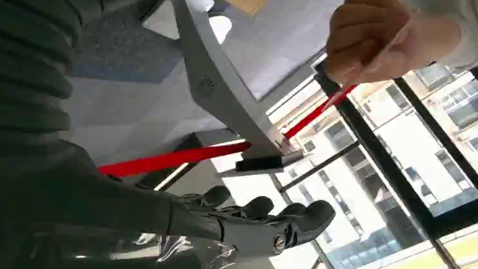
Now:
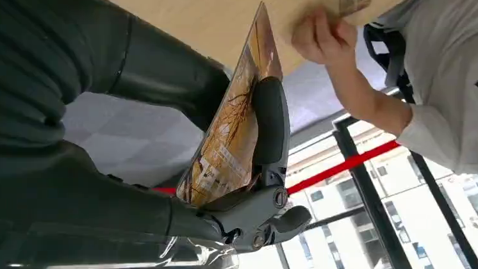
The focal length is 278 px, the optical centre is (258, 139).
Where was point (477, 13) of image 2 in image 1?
out of view
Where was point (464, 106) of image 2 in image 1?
[446, 5]
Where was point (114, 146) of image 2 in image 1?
[100, 137]
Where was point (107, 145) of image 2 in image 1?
[92, 137]
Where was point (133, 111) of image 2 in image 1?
[111, 95]
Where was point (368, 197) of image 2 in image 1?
[361, 133]
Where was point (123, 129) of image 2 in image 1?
[105, 117]
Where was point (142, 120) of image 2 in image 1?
[122, 104]
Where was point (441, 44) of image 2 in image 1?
out of view
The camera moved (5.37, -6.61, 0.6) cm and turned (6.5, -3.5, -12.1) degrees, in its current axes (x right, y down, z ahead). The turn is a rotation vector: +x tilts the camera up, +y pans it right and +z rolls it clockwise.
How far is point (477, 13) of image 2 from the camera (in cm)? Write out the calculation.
Same point in image 1: out of view, so can't triangulate
Estimated depth ≈ 66.0 cm
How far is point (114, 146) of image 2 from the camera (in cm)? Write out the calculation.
Same point in image 1: (100, 137)
Lens distortion: small
Corrected for the turn = (100, 137) rotated by (-6.5, 3.5, 12.1) degrees = (122, 138)
Shift in x = 122 − 114 = 8 px, too small to triangulate
Estimated depth ≈ 210.8 cm
